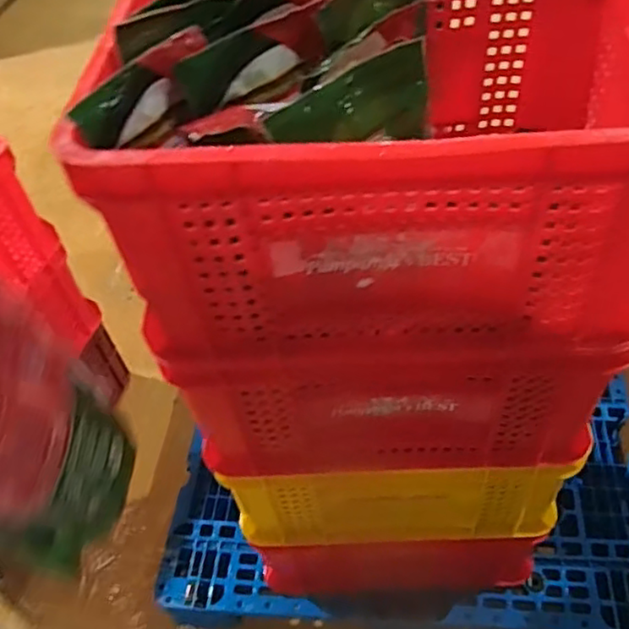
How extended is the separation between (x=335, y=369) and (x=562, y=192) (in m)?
0.31

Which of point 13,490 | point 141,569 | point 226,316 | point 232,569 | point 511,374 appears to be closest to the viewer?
point 13,490

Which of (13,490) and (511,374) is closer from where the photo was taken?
(13,490)

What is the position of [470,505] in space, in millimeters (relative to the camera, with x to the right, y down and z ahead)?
(229, 281, 921)

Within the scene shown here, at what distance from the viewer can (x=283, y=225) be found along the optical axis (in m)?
0.53

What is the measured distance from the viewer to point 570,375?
685mm

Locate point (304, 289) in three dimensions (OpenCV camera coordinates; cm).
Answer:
(-0.8, -2.3, 60.2)

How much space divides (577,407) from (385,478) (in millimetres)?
286

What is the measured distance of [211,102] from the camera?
0.59 m

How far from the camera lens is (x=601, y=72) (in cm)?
68.5

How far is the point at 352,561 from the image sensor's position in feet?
3.75

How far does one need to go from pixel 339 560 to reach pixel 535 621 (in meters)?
0.37

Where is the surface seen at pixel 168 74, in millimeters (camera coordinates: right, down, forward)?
(-128, -212, 577)

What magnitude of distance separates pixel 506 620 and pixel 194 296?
91.0cm

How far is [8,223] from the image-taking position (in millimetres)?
1240

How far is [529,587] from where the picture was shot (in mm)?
1190

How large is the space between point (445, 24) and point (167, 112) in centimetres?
33.8

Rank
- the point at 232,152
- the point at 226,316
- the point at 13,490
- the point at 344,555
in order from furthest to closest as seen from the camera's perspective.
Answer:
the point at 344,555, the point at 226,316, the point at 232,152, the point at 13,490

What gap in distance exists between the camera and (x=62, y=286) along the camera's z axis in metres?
1.41

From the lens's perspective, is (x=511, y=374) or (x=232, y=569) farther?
(x=232, y=569)

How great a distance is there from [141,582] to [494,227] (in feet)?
4.44

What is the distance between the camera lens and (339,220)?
53.1cm

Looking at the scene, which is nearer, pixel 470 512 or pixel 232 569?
pixel 470 512
